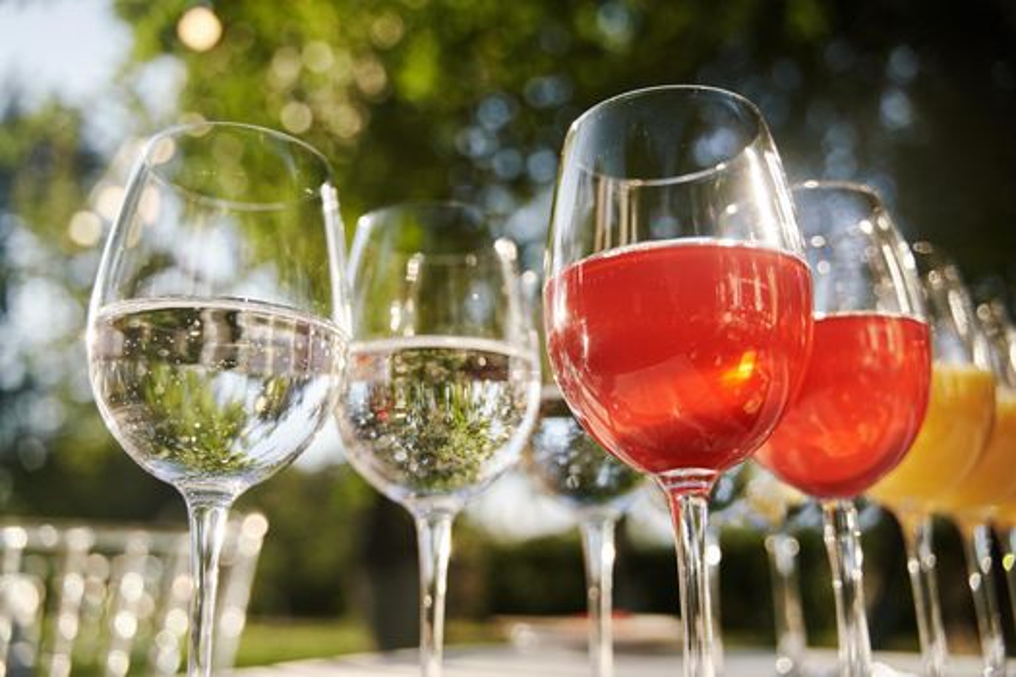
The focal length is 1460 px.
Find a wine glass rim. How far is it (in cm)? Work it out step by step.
Pixel: (672, 89)
Endpoints: (569, 134), (765, 124)
Size in the image = sqrt((765 - 569)^2 + (134 - 124)^2) = 196 px
Real size ≈ 6.3 cm
Depth = focal length * real size / size in the image = 1460 * 6.3 / 196 = 46.9 cm
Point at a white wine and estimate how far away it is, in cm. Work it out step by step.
Pixel: (213, 385)
Endpoints: (91, 380), (337, 391)
Size in the image = sqrt((337 - 91)^2 + (391 - 380)^2) = 246 px
Real size ≈ 7.9 cm
Depth = focal length * real size / size in the image = 1460 * 7.9 / 246 = 46.9 cm
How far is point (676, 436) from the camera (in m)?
0.448
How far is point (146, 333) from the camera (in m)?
0.471
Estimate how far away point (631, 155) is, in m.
0.475
